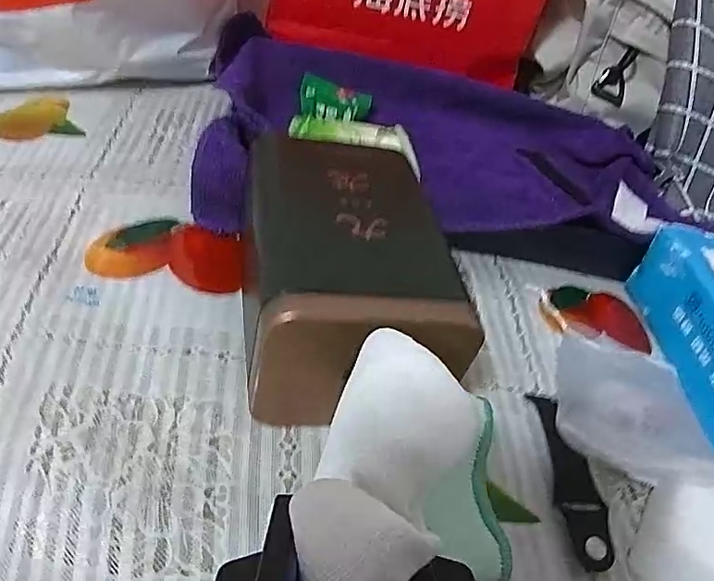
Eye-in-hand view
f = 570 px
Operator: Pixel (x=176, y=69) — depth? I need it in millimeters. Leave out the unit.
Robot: 398
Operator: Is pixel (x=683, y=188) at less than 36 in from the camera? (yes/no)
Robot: Yes
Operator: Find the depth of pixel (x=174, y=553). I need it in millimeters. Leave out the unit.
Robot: 168
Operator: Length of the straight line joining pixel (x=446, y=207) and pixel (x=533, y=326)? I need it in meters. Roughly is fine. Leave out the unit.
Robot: 0.08
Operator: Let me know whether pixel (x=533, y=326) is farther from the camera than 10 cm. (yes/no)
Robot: Yes
